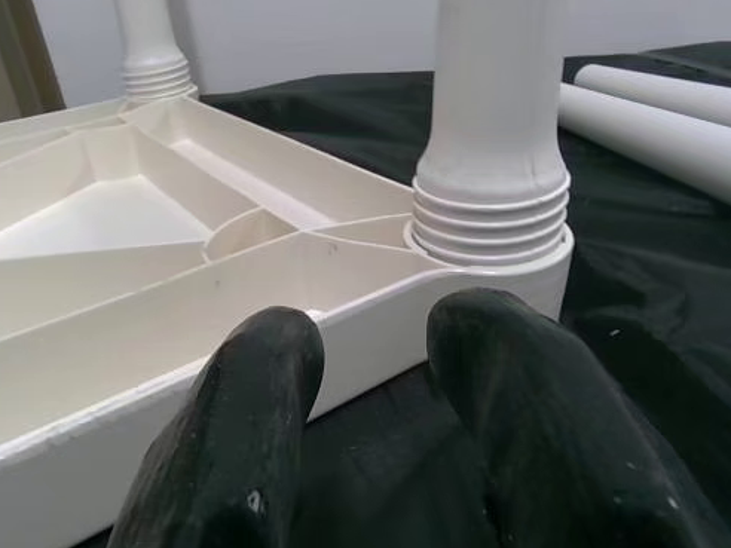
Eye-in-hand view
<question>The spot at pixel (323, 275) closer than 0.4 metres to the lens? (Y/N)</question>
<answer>Y</answer>
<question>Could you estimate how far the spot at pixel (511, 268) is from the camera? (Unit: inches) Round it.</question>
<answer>About 7 inches.</answer>
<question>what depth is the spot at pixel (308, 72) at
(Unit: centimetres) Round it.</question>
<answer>Roughly 59 centimetres.</answer>
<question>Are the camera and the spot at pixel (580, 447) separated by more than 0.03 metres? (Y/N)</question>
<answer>Y</answer>
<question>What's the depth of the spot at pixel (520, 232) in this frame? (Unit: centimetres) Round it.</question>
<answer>It's roughly 17 centimetres from the lens.</answer>
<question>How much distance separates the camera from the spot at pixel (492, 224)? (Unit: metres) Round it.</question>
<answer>I'd estimate 0.17 metres.</answer>
